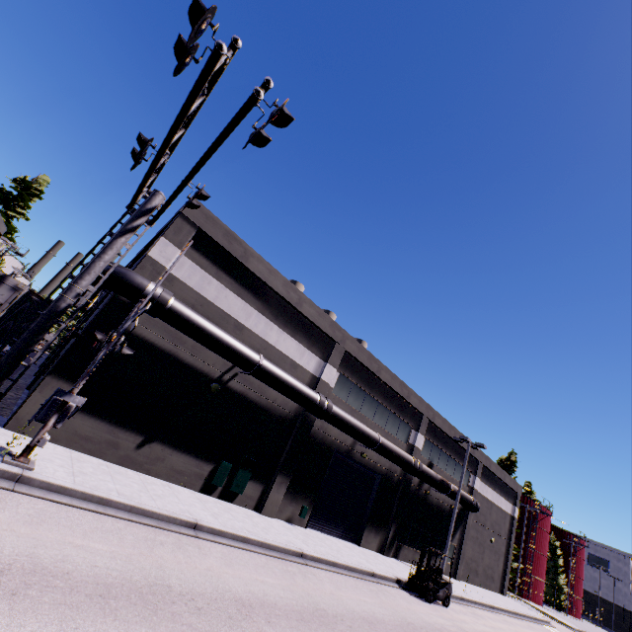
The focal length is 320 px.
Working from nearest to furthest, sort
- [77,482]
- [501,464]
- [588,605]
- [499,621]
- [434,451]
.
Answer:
[77,482] < [499,621] < [434,451] < [501,464] < [588,605]

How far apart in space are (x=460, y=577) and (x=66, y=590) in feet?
108

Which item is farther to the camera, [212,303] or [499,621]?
[499,621]

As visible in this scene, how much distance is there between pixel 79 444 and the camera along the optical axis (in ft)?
37.7

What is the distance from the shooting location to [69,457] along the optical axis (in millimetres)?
10414

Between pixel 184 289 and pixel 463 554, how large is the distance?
32.0 m

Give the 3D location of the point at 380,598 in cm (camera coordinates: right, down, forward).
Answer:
(258, 1130, 1262)

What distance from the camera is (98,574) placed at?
5875mm

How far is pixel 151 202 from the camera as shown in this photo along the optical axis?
1106 centimetres

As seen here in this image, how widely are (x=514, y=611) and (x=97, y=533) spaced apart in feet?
108

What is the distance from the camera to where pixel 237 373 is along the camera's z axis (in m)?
15.5

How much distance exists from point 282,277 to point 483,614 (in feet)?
78.0

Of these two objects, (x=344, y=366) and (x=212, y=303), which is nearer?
(x=212, y=303)

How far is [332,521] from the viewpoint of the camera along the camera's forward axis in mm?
19141

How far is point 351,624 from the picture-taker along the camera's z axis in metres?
8.98

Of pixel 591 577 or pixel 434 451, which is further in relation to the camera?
pixel 591 577

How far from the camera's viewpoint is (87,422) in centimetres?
1167

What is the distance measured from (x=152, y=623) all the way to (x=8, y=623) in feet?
6.90

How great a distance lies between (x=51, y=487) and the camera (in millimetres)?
7977

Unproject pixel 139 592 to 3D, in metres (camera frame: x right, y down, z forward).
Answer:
(-3.32, 5.19, 5.95)

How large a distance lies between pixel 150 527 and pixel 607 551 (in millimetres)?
110356

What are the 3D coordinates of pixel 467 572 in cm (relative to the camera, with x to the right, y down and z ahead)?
(1361, 2301, 2838)

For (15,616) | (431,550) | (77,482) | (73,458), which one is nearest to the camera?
(15,616)
